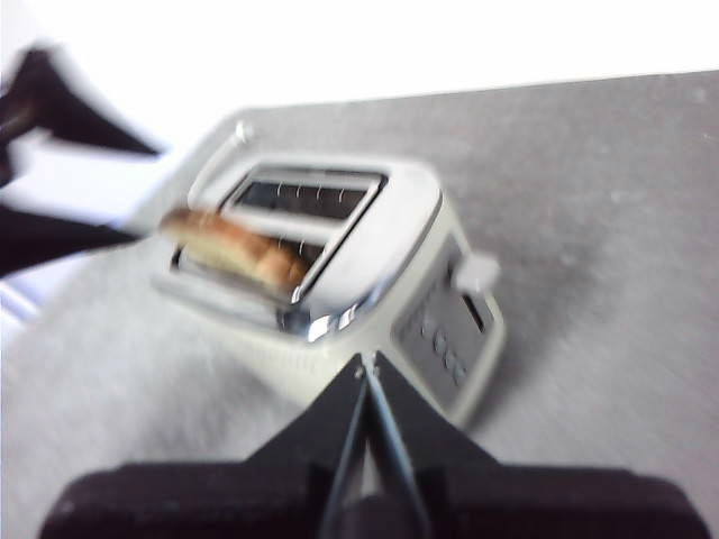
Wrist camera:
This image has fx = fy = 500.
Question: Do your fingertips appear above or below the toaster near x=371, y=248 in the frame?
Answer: The fingertips appear below the toaster near x=371, y=248 in the frame.

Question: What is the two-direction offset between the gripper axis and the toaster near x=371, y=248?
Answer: Right 1 millimetre, down 27 millimetres.

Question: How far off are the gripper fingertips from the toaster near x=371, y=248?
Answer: Roughly 185 millimetres.

